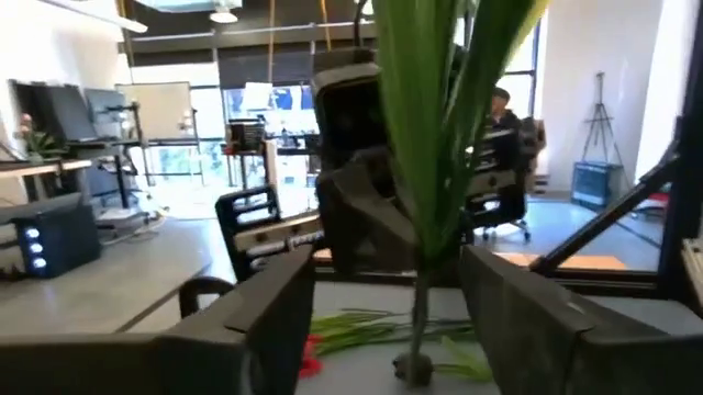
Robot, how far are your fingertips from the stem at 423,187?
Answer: around 2.7 cm
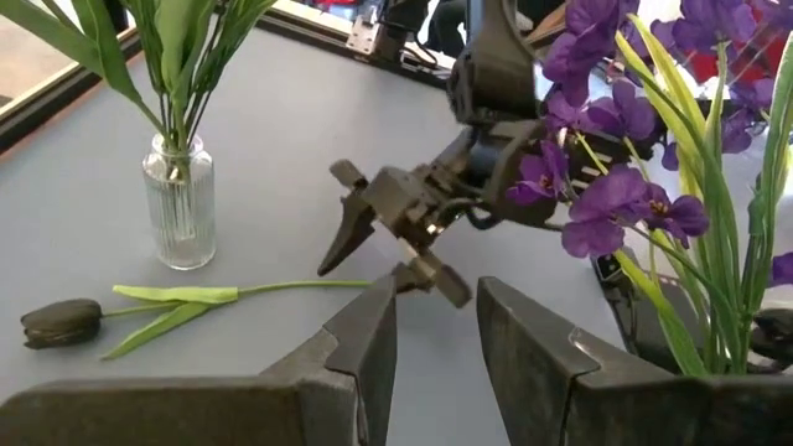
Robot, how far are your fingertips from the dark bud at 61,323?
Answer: around 32.7 cm
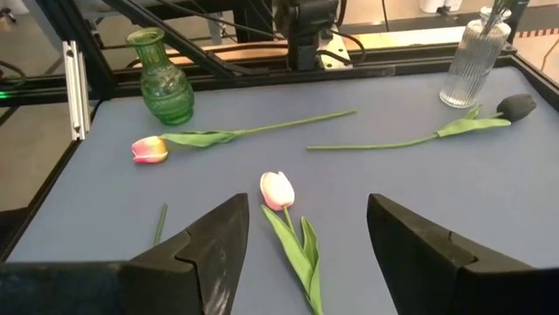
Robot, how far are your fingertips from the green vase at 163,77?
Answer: around 36.5 cm
